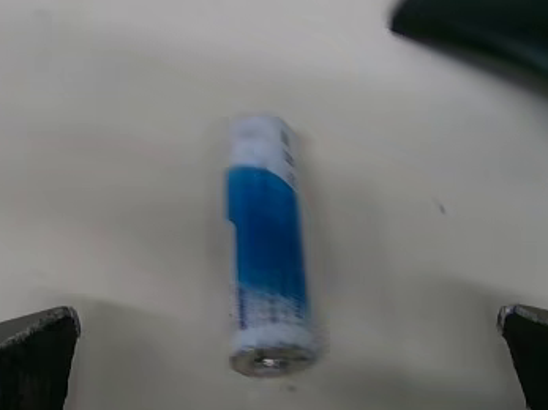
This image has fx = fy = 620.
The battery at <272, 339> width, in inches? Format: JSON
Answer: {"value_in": 0.5}
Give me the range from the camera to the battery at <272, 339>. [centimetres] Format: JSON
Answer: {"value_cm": 9.3}
